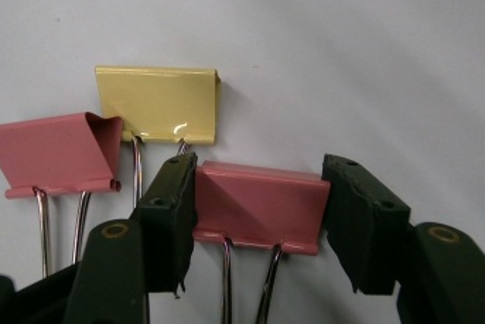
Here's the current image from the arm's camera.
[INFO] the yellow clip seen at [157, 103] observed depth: 4.2 in.
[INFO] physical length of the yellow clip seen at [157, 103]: 1.6 in.
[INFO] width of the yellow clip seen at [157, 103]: 1.0 in.
